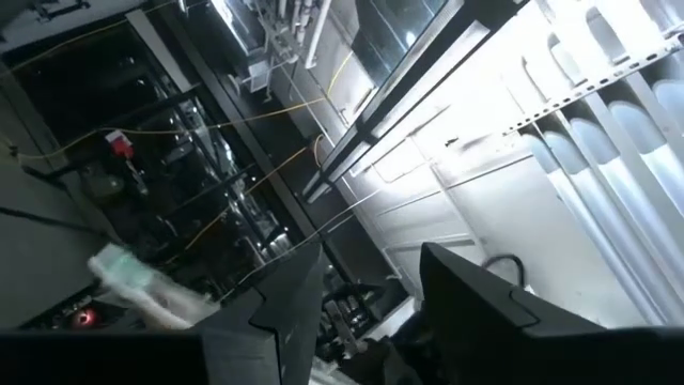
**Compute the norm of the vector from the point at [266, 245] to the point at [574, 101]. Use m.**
Looks like 3.822 metres.

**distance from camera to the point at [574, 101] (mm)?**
1416 millimetres from the camera.

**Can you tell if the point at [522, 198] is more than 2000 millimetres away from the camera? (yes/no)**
yes

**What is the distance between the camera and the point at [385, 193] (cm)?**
It's about 448.6 centimetres away.

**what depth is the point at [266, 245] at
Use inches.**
178.2 inches.

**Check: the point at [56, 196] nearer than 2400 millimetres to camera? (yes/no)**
no

